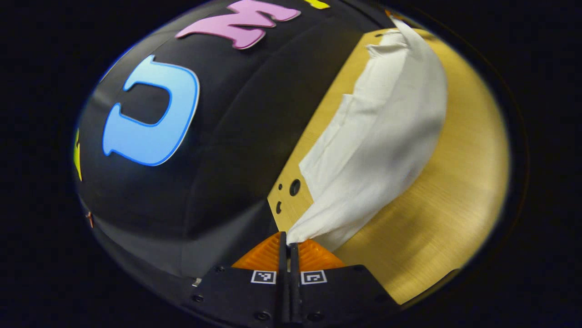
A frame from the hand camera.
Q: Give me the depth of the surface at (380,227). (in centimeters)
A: Around 18.1 cm.
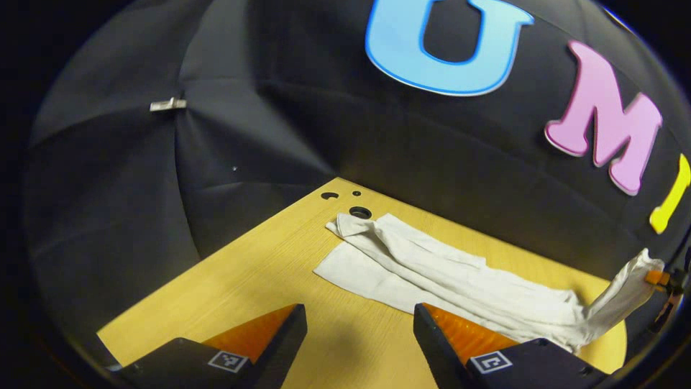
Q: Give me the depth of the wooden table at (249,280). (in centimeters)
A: Around 31.6 cm.
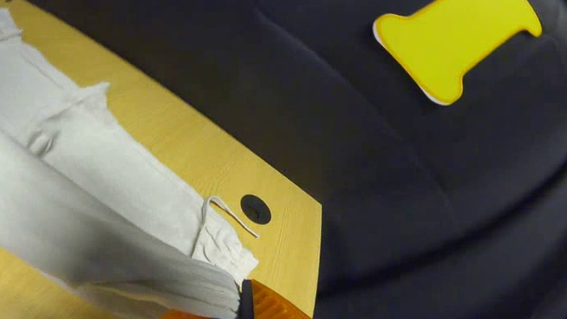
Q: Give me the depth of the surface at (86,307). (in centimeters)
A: Around 13.4 cm.
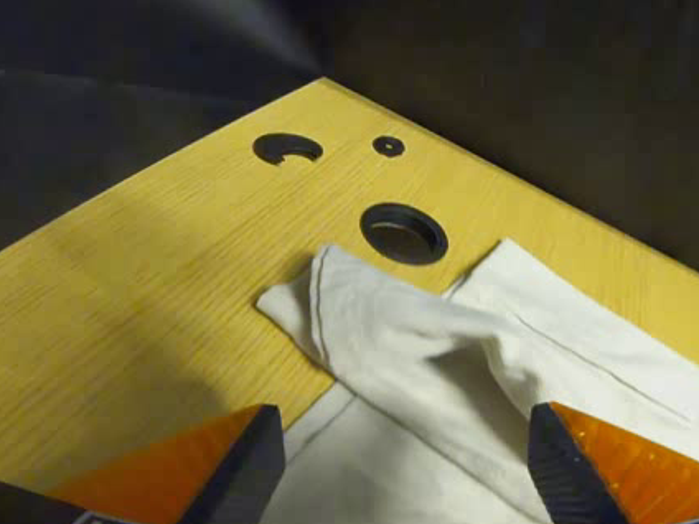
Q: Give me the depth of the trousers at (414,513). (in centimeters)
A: Around 18.1 cm.
